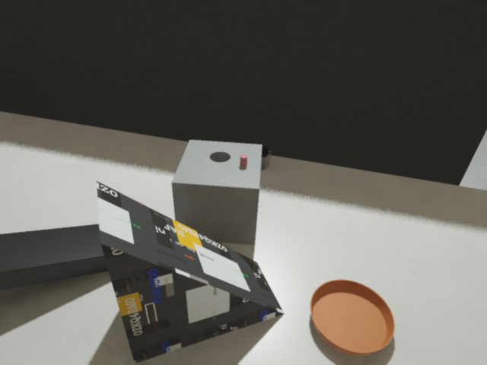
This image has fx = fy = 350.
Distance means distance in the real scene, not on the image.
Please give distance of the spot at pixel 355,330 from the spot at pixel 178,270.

168 millimeters

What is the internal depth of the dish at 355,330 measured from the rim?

10 millimeters

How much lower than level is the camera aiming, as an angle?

35 deg

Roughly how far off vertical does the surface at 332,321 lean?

90 deg

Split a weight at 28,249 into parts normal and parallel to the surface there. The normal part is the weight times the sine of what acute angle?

74 deg

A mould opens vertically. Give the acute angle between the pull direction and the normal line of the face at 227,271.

45 deg

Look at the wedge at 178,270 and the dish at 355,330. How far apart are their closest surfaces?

23 millimeters

